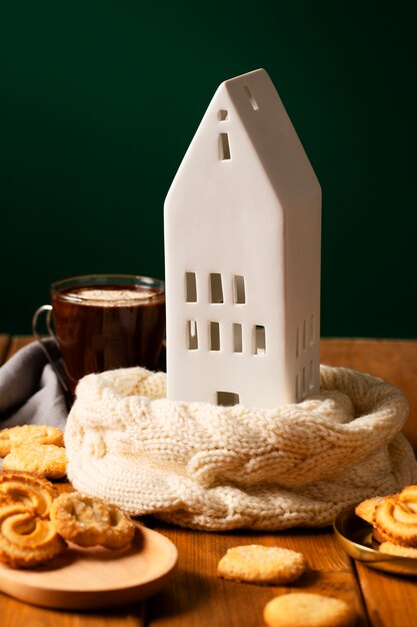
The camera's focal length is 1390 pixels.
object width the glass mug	11 cm
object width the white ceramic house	10 cm
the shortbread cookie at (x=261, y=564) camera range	82 cm
